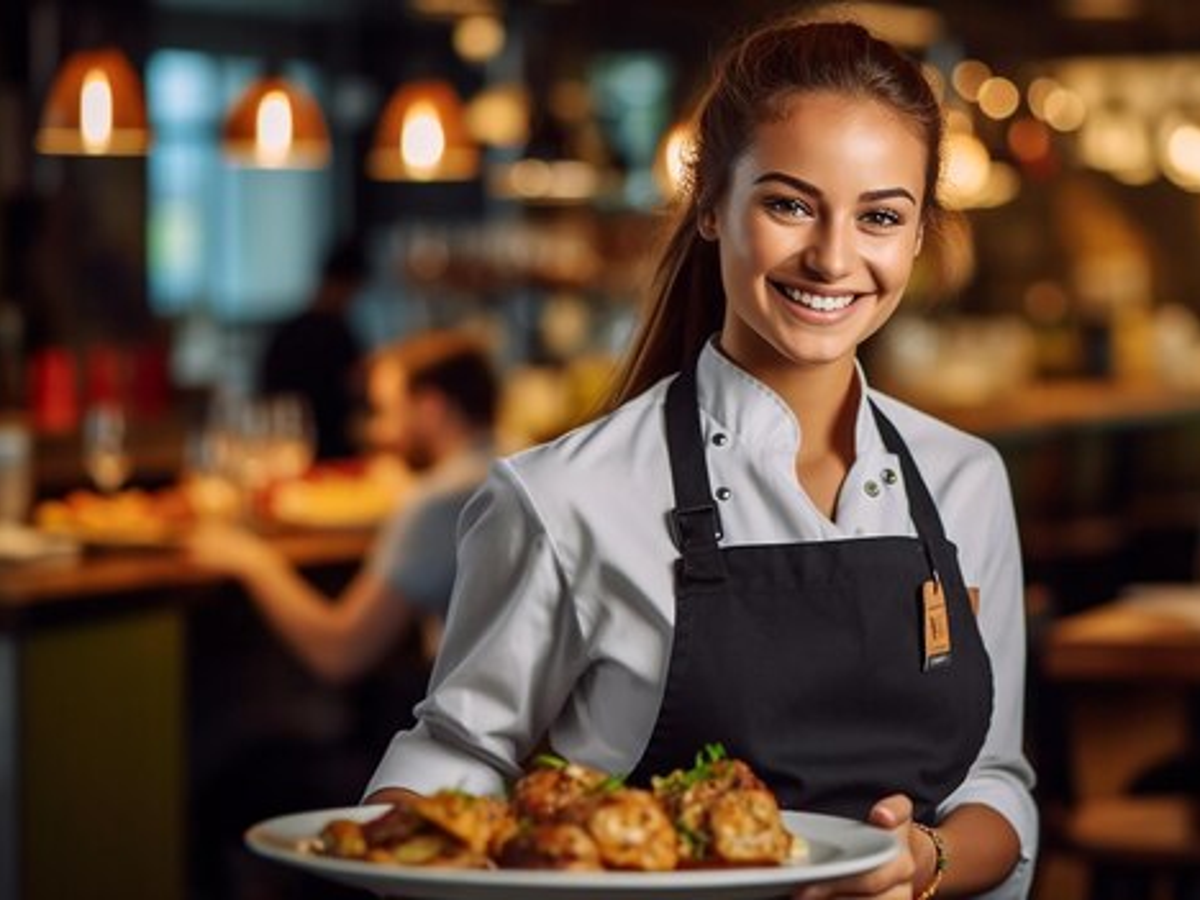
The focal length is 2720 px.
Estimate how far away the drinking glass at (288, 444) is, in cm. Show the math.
Opposite edges: (291, 395), (291, 478)
True span ~ 22.9 cm
Span in pixels = 478 - 395 = 83 px
Depth = focal length * true span / span in pixels = 2720 * 22.9 / 83 = 750.5 cm
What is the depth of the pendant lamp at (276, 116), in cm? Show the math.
Opposite edges: (222, 135), (330, 136)
True span ~ 32.6 cm
Span in pixels = sqrt((330 - 222)**2 + (136 - 135)**2) = 108 px
Depth = focal length * true span / span in pixels = 2720 * 32.6 / 108 = 821.0 cm
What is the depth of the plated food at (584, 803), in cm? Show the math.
Opposite edges: (306, 849), (789, 830)
True span ~ 33.4 cm
Span in pixels = sqrt((789 - 306)**2 + (849 - 830)**2) = 483 px
Depth = focal length * true span / span in pixels = 2720 * 33.4 / 483 = 188.1 cm
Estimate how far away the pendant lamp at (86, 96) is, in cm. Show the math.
Opposite edges: (37, 134), (150, 134)
True span ~ 30.1 cm
Span in pixels = 150 - 37 = 113 px
Depth = focal length * true span / span in pixels = 2720 * 30.1 / 113 = 724.5 cm
